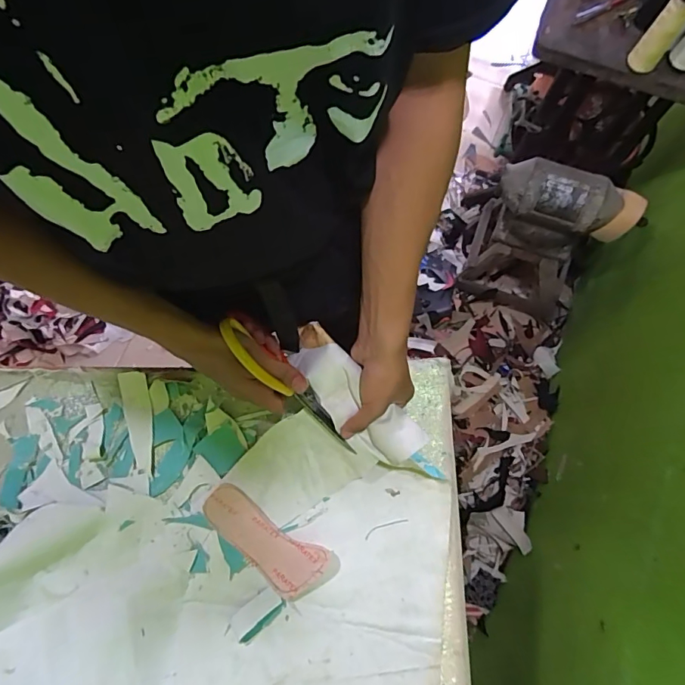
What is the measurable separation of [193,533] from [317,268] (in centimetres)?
35.5

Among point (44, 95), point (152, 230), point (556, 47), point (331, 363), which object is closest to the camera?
point (44, 95)

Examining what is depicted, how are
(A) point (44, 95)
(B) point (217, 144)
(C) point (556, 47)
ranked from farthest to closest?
(C) point (556, 47) → (B) point (217, 144) → (A) point (44, 95)

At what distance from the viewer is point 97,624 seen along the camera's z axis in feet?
1.694

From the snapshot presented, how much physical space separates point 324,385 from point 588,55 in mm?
750

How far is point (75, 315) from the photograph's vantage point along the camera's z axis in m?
1.445

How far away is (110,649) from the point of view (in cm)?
50.7

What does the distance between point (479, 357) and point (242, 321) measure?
1.025 m

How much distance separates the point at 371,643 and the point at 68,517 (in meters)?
0.386

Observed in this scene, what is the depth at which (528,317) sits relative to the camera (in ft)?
4.756

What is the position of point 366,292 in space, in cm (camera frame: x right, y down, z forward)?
(2.4, -5.1, 46.7)

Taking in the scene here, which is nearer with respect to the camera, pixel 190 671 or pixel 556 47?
pixel 190 671

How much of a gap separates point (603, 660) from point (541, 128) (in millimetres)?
1107

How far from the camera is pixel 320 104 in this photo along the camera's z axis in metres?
0.288

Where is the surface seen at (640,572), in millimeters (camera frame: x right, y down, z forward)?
(442, 342, 687)

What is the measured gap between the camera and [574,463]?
102.9cm

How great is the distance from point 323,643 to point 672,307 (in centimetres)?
85.8

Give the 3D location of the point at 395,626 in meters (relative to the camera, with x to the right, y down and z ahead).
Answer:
(0.061, 0.323, 0.525)

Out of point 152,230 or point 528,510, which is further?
point 528,510

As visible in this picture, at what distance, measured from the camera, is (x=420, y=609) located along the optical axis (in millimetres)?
528

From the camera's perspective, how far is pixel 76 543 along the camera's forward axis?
1.797 ft

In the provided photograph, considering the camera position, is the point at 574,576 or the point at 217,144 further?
the point at 574,576

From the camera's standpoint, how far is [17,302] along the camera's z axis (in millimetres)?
1455
